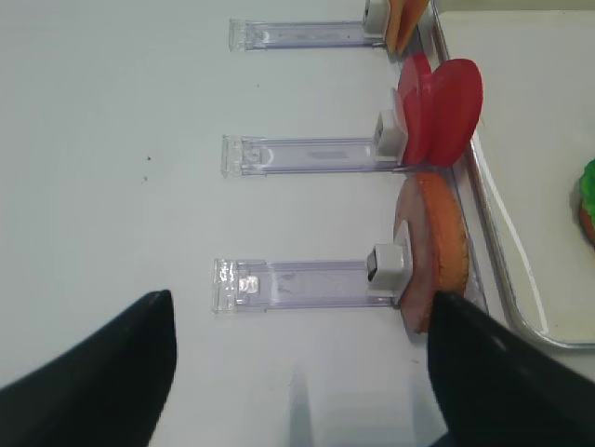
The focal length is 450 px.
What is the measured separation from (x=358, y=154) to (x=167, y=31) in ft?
0.781

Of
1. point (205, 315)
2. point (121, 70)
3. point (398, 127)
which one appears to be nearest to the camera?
point (205, 315)

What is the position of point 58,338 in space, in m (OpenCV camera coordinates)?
(-0.160, 0.090, 0.306)

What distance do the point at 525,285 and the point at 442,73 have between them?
0.161 m

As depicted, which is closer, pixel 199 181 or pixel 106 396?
pixel 106 396

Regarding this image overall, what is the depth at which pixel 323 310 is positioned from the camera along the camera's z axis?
1.033ft

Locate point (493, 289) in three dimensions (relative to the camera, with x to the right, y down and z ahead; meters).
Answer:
(0.137, 0.060, 0.323)

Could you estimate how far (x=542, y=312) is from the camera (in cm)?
31.5

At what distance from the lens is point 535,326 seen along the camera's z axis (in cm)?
31.1

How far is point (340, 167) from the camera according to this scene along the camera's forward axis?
37.7 cm

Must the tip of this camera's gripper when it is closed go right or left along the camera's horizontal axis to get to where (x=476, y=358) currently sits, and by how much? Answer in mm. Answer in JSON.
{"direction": "right", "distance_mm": 34}

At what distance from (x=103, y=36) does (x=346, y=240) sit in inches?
12.66

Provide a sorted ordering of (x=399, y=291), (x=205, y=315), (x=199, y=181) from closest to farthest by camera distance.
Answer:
(x=399, y=291)
(x=205, y=315)
(x=199, y=181)

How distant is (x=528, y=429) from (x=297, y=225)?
280 millimetres

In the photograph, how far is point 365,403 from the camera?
0.285 m

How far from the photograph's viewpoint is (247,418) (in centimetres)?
28.1

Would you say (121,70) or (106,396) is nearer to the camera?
(106,396)

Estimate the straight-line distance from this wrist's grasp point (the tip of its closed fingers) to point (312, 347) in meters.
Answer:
0.193

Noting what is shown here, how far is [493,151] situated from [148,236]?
28.8cm

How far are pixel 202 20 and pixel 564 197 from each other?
0.376 meters

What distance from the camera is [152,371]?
10.3 cm

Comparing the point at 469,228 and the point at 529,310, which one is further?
the point at 469,228

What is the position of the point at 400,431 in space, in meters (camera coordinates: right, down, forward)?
(0.061, 0.138, 0.277)

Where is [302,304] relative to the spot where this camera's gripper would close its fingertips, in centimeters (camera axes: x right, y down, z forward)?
(0.2, 4.2, 19.6)

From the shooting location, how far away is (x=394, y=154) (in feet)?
1.206

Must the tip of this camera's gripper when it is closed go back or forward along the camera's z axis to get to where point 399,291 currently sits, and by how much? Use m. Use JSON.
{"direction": "forward", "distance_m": 0.171}

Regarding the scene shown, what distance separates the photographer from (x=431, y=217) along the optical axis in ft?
0.797
